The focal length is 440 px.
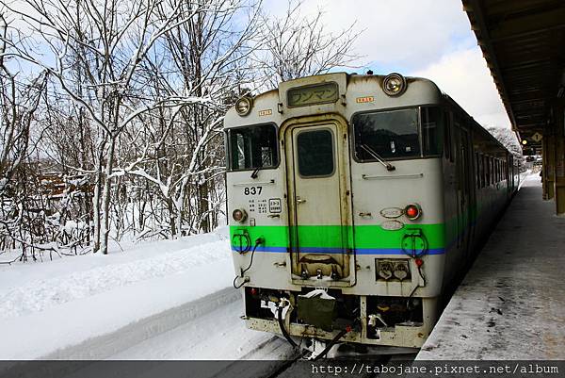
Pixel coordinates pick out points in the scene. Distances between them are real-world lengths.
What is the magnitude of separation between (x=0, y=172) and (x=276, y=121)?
6790mm

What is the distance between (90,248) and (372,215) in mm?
8691

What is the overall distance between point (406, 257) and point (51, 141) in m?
11.9

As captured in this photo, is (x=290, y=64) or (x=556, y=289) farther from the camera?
(x=290, y=64)

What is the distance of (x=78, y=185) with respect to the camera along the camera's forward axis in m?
11.3

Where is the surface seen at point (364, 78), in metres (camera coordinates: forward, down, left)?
(4.64, -1.17, -0.88)

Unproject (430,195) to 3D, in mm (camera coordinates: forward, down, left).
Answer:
(4348, 66, -1476)

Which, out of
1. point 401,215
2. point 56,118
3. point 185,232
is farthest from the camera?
point 185,232

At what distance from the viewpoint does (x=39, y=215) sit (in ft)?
34.1

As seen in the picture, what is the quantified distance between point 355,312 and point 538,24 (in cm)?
547

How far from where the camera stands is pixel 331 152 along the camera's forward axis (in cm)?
482

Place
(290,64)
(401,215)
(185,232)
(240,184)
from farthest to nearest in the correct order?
(290,64)
(185,232)
(240,184)
(401,215)

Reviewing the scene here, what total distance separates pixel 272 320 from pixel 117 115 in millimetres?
7034

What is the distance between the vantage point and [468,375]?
308cm

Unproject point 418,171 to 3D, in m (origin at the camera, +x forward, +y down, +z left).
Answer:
(4.39, -0.18, -1.37)

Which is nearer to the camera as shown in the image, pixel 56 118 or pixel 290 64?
pixel 56 118

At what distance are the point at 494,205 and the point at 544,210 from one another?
5582 millimetres

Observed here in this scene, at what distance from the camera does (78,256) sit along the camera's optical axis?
31.7ft

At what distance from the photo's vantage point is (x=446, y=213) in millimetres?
4598

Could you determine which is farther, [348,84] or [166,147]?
[166,147]

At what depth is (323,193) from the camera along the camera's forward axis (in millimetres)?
4867

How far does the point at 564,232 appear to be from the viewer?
9625mm

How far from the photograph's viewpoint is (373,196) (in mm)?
4582
